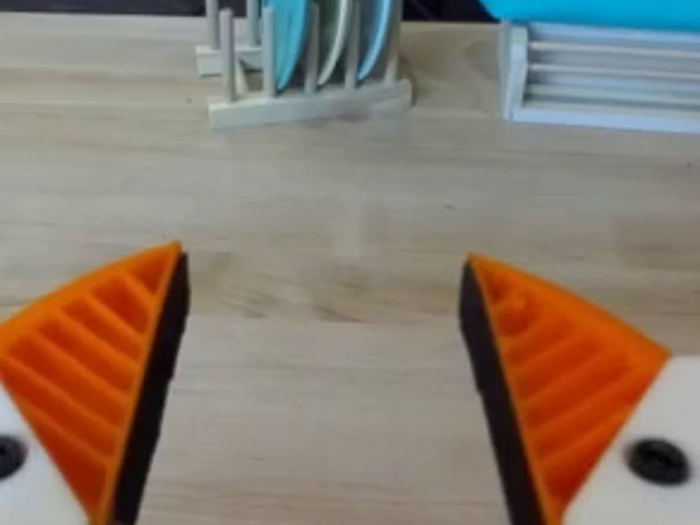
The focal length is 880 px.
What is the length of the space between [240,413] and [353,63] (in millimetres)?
238

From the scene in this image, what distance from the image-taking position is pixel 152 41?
1.963 ft

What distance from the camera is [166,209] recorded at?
45.8 centimetres

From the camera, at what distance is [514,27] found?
1.697 feet

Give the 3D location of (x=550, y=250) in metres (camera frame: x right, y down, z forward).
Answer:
(0.100, -0.006, 0.445)

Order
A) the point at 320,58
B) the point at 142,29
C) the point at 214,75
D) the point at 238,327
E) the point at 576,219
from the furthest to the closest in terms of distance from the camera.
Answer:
1. the point at 142,29
2. the point at 214,75
3. the point at 320,58
4. the point at 576,219
5. the point at 238,327

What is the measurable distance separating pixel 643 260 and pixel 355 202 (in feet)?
0.484

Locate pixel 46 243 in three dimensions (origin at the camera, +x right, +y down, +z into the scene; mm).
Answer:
(-153, -10, 434)

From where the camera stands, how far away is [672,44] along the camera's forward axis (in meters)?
0.506

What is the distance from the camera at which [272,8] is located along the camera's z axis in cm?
49.4

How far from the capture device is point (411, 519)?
32.7 cm

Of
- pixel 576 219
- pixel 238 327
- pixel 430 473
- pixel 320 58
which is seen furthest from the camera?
pixel 320 58

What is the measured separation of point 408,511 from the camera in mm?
330

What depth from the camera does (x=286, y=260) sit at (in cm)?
43.2

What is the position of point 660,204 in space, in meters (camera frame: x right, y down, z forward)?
(0.166, -0.031, 0.478)

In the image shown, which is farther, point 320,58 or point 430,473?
point 320,58

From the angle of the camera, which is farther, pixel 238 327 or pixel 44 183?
pixel 44 183

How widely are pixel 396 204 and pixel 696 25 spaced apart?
0.205m

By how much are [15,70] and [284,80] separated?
0.188 metres

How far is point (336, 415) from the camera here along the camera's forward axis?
36.2 cm

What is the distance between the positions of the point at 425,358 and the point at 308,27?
0.209 m

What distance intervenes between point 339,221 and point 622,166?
169 mm

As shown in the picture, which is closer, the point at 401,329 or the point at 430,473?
the point at 430,473
